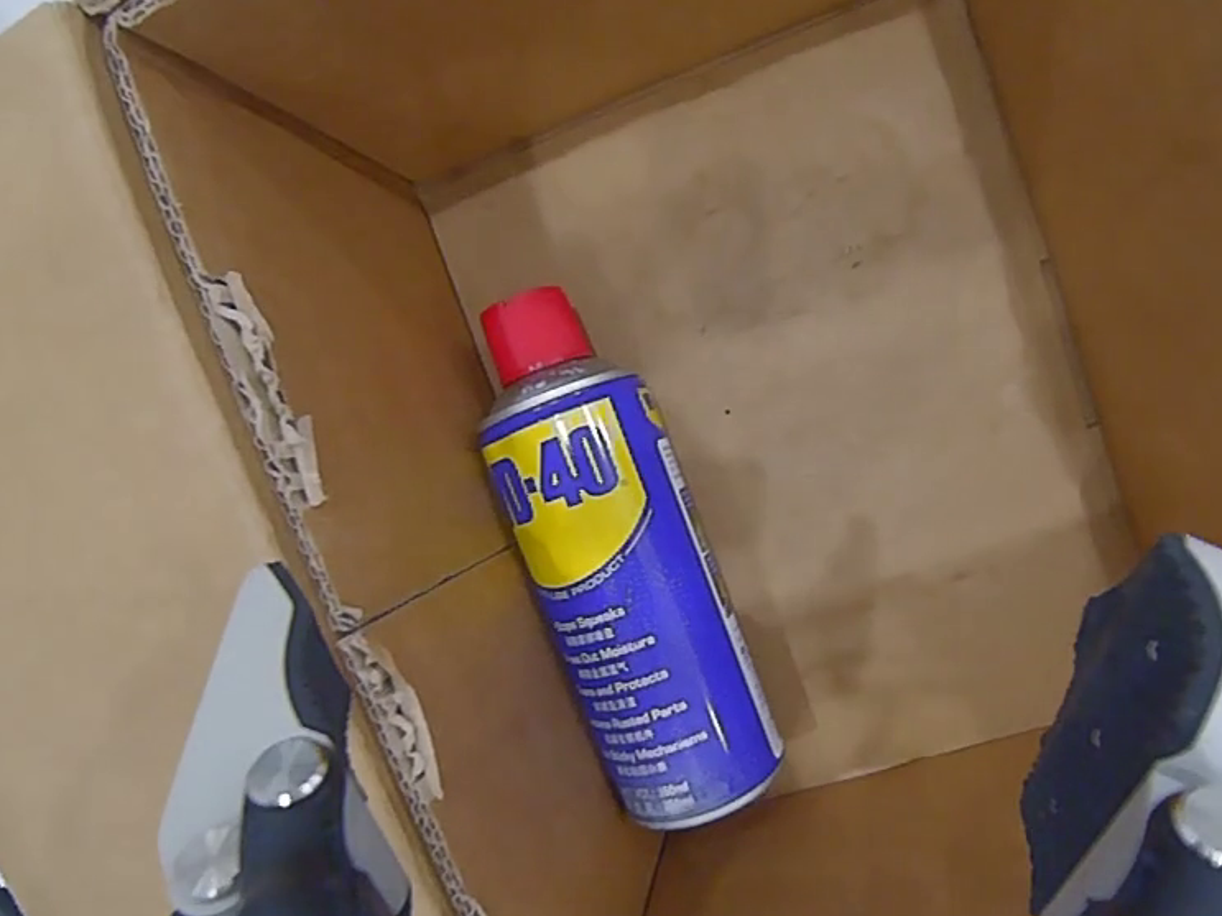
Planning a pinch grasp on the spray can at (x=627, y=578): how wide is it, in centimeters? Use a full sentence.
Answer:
Side to side, the width of the spray can at (x=627, y=578) is about 6.1 cm.
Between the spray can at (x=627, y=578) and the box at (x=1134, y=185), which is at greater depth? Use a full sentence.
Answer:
Of the pair the spray can at (x=627, y=578) and the box at (x=1134, y=185), the one farther out is the spray can.
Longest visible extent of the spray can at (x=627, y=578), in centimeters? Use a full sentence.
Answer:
Along its longest axis, the spray can at (x=627, y=578) measures 19.2 cm.
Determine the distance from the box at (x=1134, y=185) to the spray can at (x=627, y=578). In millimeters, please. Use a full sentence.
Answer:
The spray can at (x=627, y=578) lies at a distance from the box at (x=1134, y=185) of about 189 mm.
